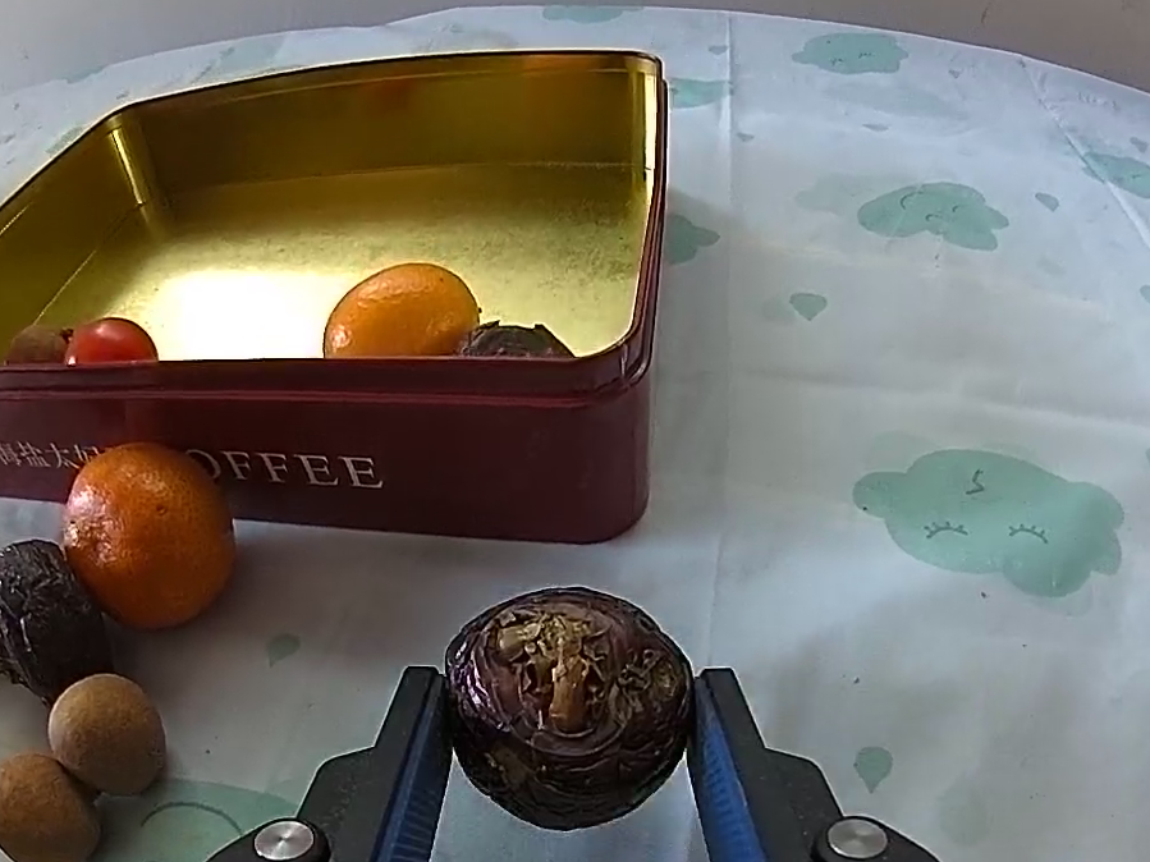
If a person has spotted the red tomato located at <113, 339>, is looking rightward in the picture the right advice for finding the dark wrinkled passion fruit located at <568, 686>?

Yes.

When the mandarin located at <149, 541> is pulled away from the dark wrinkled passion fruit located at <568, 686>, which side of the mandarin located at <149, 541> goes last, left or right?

Right.

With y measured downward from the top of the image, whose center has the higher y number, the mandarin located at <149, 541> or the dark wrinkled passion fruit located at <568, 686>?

The dark wrinkled passion fruit.

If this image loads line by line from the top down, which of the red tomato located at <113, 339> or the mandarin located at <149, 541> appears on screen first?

The red tomato.

